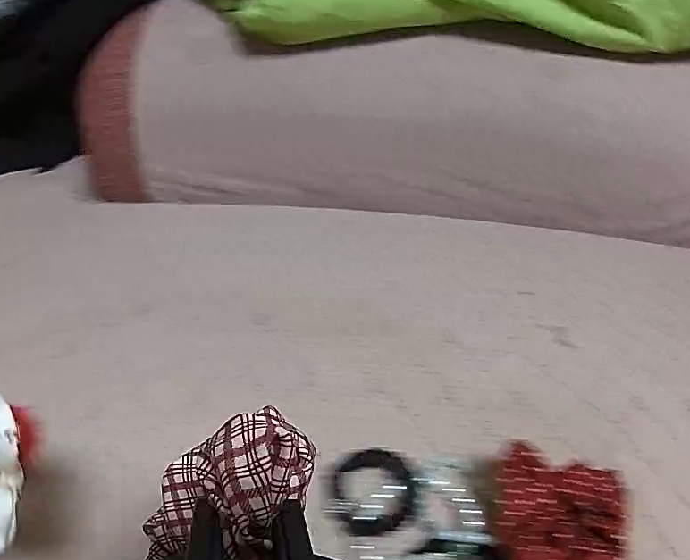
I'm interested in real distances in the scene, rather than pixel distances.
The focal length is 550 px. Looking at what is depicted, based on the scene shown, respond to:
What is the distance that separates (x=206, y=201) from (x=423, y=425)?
0.366 metres

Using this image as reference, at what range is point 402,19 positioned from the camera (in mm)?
484

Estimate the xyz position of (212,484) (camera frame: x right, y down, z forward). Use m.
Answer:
(-0.029, 0.045, 0.112)

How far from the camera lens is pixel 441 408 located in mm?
340

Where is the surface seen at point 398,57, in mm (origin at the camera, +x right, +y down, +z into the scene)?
(59, -218, 506)

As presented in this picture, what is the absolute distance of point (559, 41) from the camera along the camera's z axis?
493mm

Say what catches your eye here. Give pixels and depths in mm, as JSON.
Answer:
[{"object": "plaid scrunchie", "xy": [241, 470], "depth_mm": 114}]

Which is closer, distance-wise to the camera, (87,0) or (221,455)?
(221,455)

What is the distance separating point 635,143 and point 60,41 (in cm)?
64.6

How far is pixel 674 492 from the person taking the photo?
28.3 cm

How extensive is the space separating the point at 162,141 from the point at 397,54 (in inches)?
10.26

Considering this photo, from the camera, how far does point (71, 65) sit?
22.41 inches

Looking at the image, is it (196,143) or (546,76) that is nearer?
(546,76)

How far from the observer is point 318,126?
531mm

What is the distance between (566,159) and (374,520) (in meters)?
0.404

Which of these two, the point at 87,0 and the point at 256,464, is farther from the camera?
the point at 87,0

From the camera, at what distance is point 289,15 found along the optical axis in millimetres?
470

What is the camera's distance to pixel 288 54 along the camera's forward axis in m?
0.516
